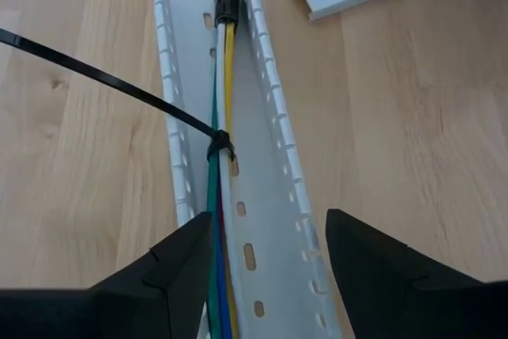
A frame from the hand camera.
State whether the fingertips appear to the right or left of the long white slotted plastic channel at (286, 286) in the image.
left
Does a forward translation of 3.5 centimeters carry the gripper's fingertips past the point level with the long white slotted plastic channel at (286, 286)?
yes
